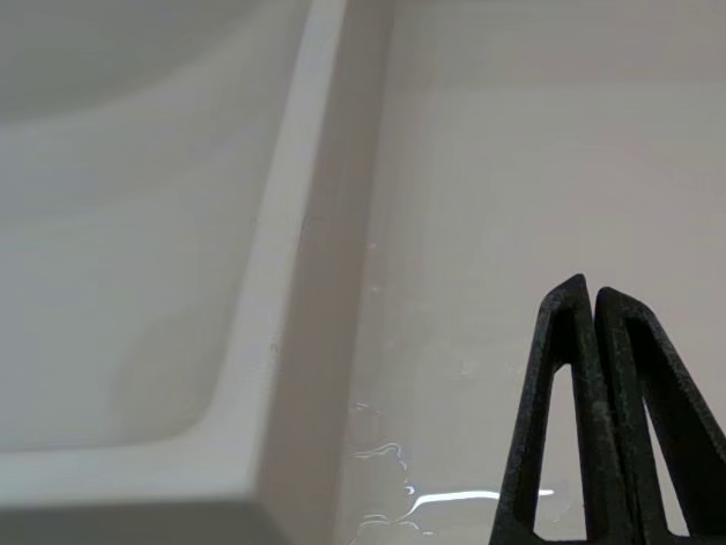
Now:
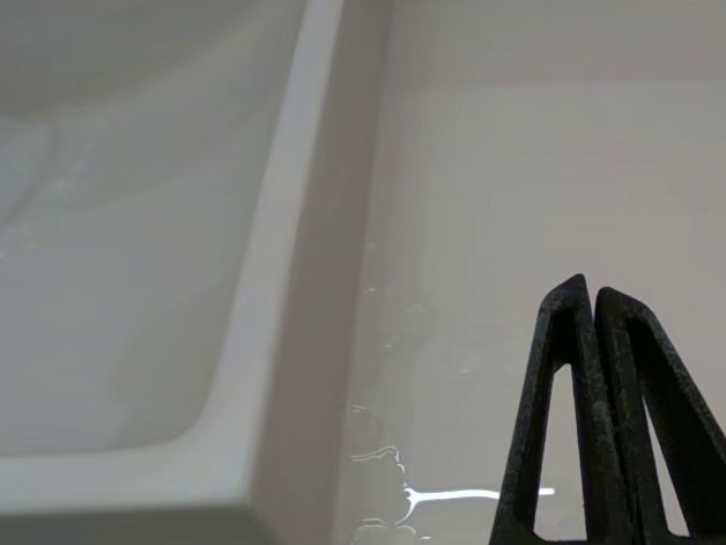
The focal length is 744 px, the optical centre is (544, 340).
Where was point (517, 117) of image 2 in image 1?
[517, 119]
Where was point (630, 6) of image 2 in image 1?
[629, 9]
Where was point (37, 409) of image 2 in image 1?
[41, 407]
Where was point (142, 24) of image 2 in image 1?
[145, 27]
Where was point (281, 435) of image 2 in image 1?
[285, 431]
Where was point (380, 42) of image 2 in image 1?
[382, 44]
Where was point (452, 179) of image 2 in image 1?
[453, 180]
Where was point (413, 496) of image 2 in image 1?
[415, 494]
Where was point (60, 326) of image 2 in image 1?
[64, 326]
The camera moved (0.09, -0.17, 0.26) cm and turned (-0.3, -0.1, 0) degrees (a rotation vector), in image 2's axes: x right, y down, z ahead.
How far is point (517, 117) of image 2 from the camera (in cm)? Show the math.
Same point in image 1: (517, 119)
Lens distortion: small
With the camera's turn undone = (517, 119) rotated by (0.3, 0.1, 0) degrees = (518, 115)
Parallax in y = 115 - 117 = -2 px, too small to triangulate
Depth by eye ~ 32.3 cm
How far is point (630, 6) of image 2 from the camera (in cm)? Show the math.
Same point in image 1: (629, 9)
Lens distortion: small
With the camera's turn undone = (629, 9) rotated by (0.3, 0.1, 0) degrees = (631, 4)
Parallax in y = 4 - 6 = -2 px, too small to triangulate
Depth by eye ~ 36.7 cm
